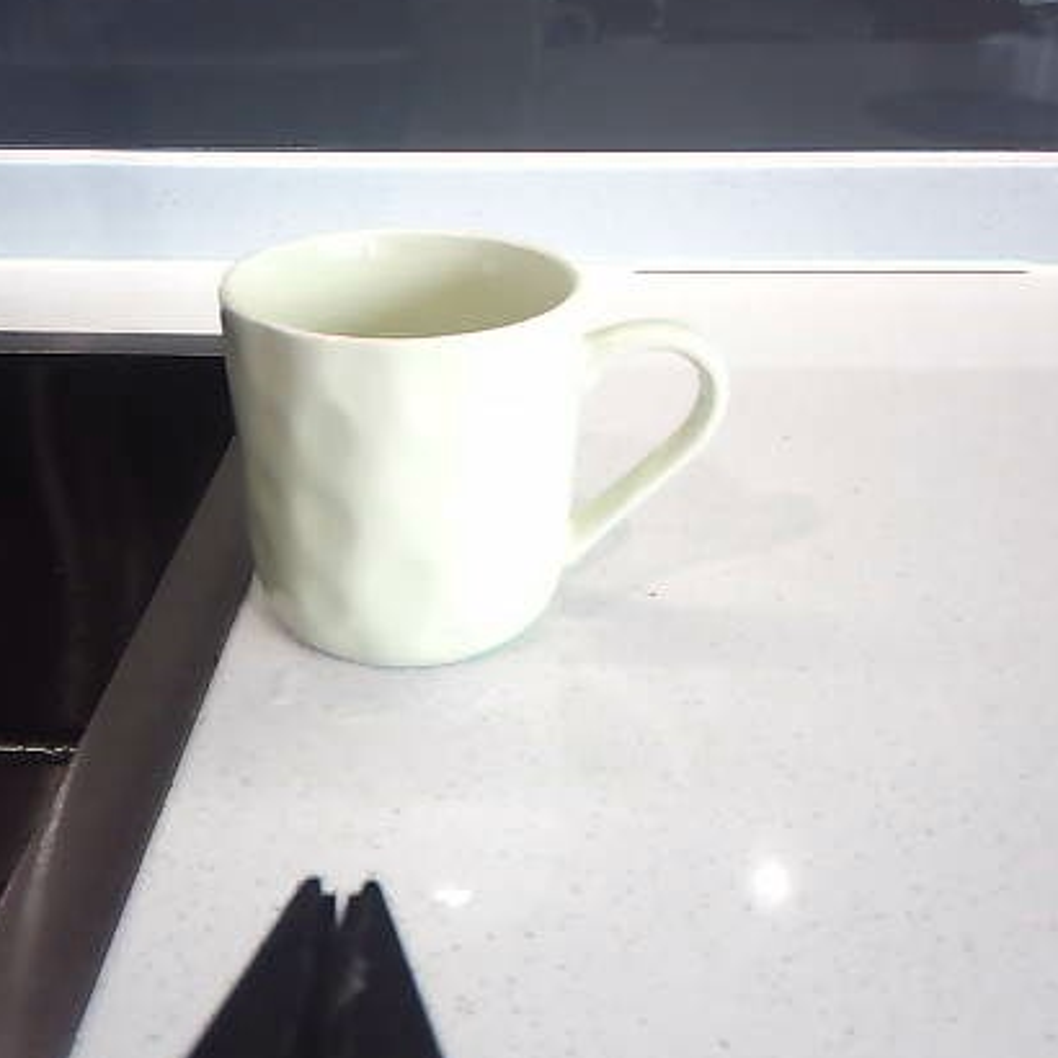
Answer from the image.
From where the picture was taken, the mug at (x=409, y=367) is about 25.6 centimetres away.
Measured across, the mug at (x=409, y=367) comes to 12.2 centimetres.
